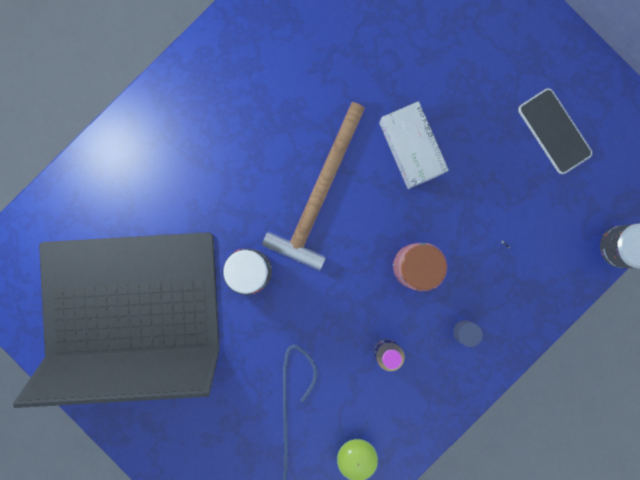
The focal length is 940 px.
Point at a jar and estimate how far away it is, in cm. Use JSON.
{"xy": [420, 266], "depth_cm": 151.6}
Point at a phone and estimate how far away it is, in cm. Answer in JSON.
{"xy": [555, 131], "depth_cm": 164.9}
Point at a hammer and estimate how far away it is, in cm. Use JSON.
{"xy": [317, 198], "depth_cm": 163.0}
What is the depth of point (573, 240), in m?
1.654
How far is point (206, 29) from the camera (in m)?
1.661
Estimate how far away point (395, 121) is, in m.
1.587
